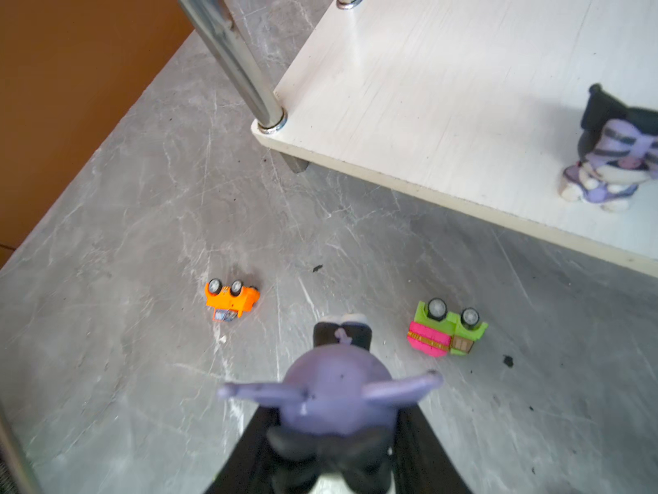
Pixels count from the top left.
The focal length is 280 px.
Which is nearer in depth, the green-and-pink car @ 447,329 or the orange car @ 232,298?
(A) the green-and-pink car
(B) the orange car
(A) the green-and-pink car
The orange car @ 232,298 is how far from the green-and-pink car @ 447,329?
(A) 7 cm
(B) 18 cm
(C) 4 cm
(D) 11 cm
(B) 18 cm
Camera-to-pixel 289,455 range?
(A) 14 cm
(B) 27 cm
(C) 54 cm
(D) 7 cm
(D) 7 cm
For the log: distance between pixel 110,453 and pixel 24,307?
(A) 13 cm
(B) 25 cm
(B) 25 cm
